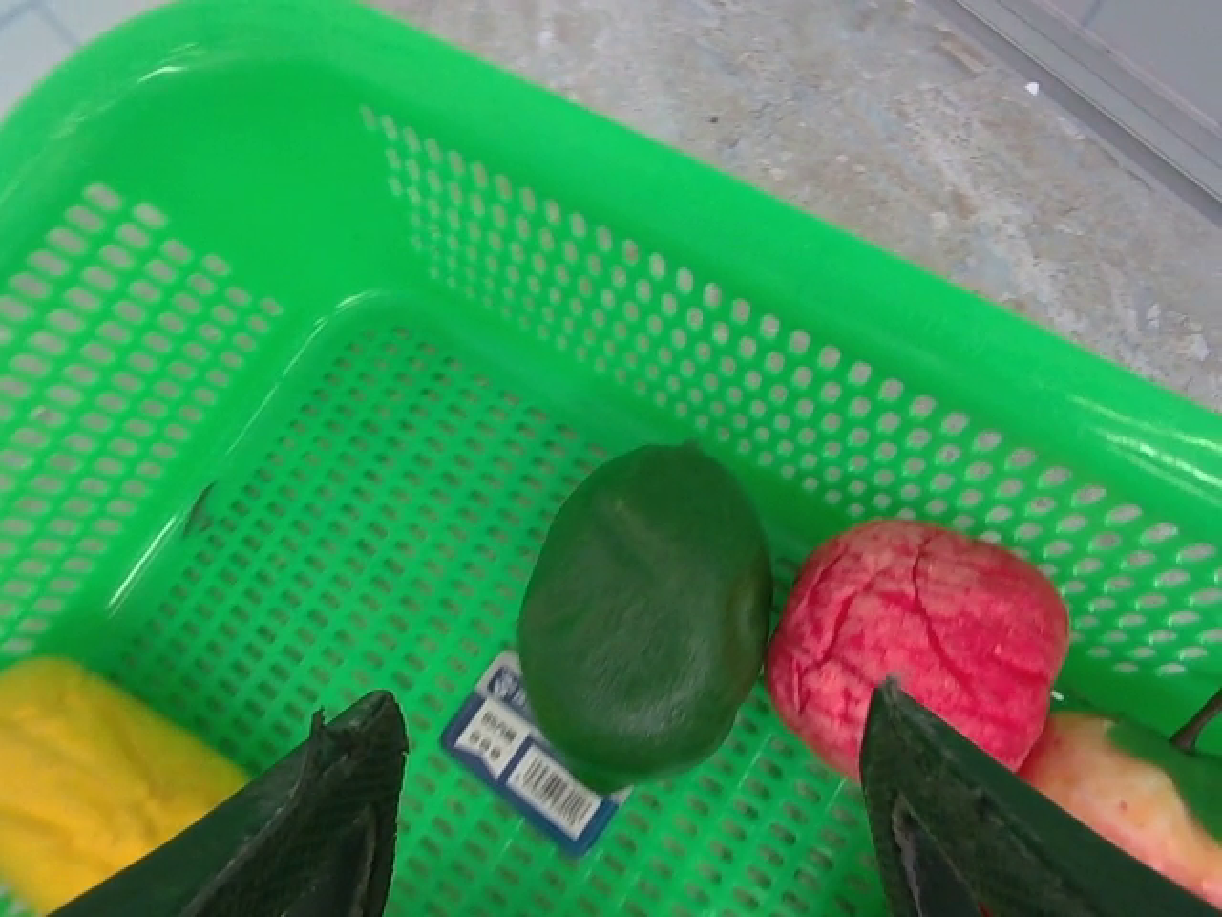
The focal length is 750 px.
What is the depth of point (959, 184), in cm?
25.9
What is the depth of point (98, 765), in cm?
19.3
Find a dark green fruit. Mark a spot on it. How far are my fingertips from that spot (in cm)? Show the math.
Where the fingertips would meet: pixel (634, 732), depth ≈ 9.5 cm
Dark green fruit: pixel (642, 625), depth ≈ 17.0 cm
Forward = object depth − fingertip depth = 17.0 − 9.5 = 7.5 cm
Right of the fingertips ≈ 0.3 cm
Down from the fingertips ≈ 0.3 cm
Total distance = √(forward² + right² + down²) = √(7.5² + 0.3² + 0.3²) = 7.5 cm
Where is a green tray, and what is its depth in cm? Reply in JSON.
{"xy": [346, 295], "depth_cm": 26.0}
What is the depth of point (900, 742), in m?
0.08
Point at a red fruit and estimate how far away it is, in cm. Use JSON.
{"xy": [919, 602], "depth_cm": 16.3}
